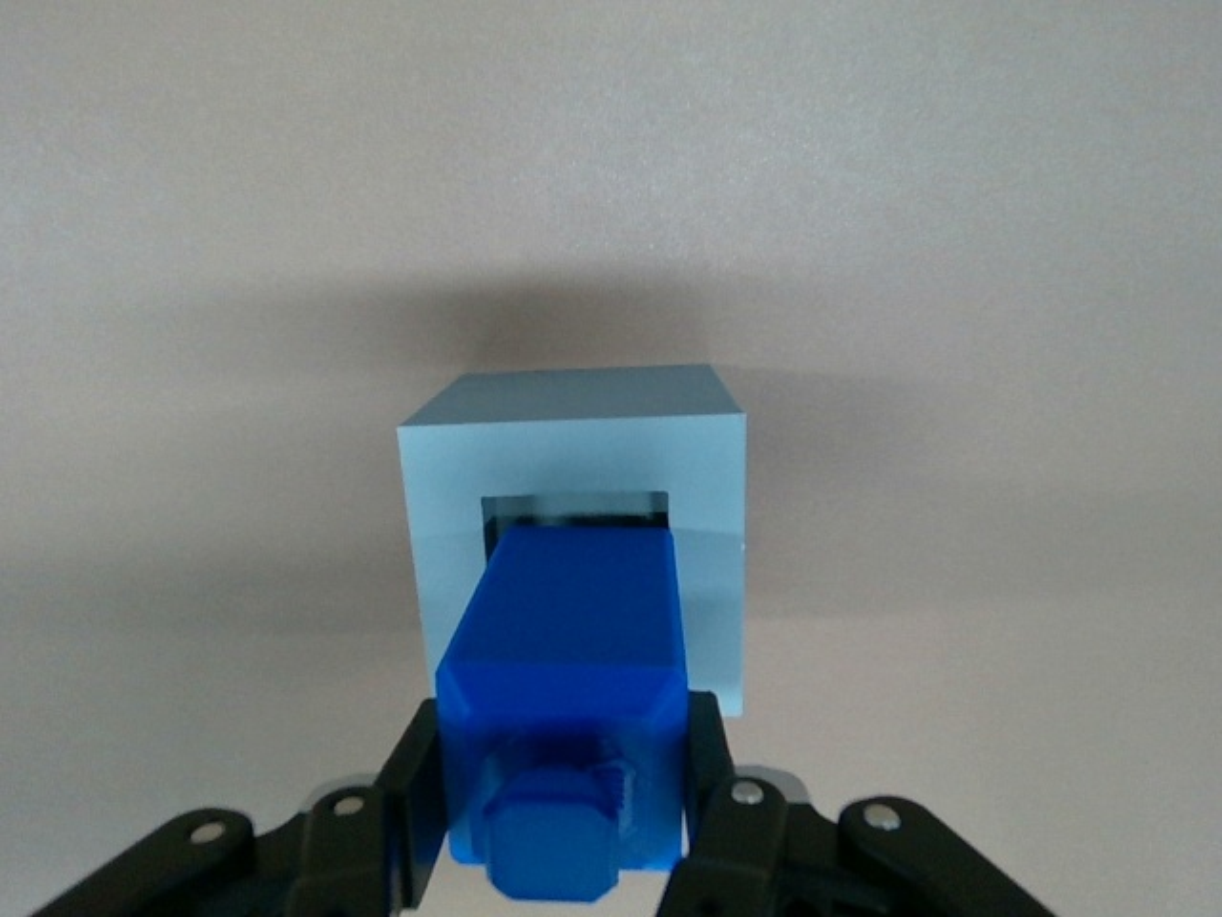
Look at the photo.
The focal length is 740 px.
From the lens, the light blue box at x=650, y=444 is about 19 centimetres away.
